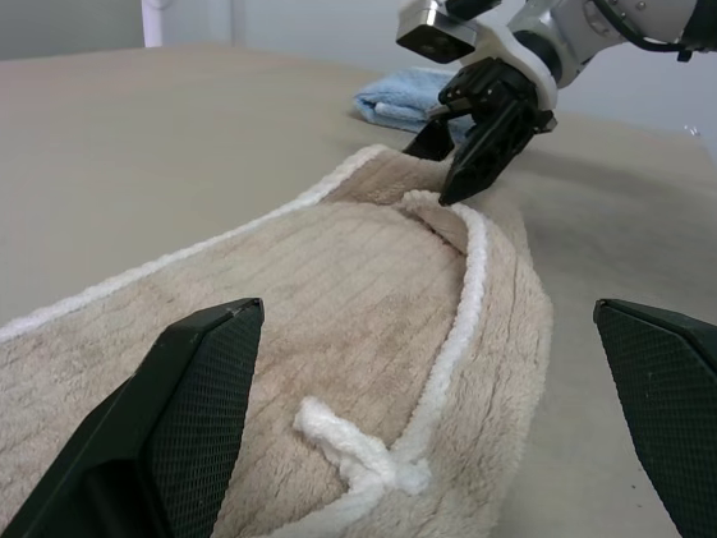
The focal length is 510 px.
Distance of the surface at [320, 500] from the lens?
a) 142 mm b) 70 mm c) 35 mm
Answer: a) 142 mm
whats closer to the camera the surface at [154, 436] or the surface at [242, 216]
a) the surface at [242, 216] b) the surface at [154, 436]
Answer: b) the surface at [154, 436]
What's the range from the camera to the surface at [524, 53]?
a) 427 mm b) 305 mm c) 155 mm d) 217 mm
Answer: b) 305 mm
What's the straight distance from the surface at [524, 53] over to the surface at [154, 436]?
a) 545 mm b) 313 mm
Answer: b) 313 mm
